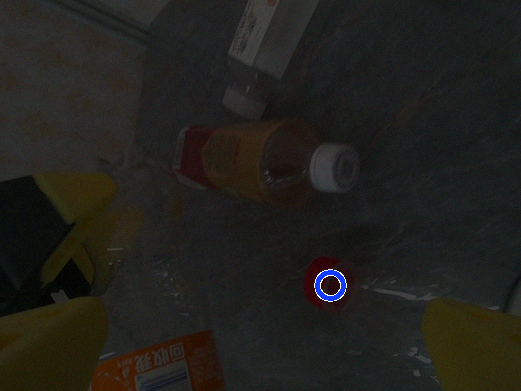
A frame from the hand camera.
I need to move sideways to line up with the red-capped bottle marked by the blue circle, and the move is 37 mm right.
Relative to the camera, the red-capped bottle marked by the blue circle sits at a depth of 179 mm.
